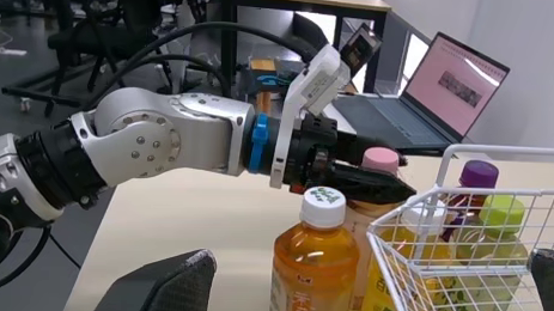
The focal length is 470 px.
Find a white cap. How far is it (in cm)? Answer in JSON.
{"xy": [322, 209], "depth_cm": 33.0}
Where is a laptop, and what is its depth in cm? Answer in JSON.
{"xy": [455, 80], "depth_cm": 109.9}
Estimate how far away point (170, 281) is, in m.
0.078
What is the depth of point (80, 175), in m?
0.336
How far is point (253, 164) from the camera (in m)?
0.382
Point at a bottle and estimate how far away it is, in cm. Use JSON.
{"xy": [315, 254], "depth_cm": 34.2}
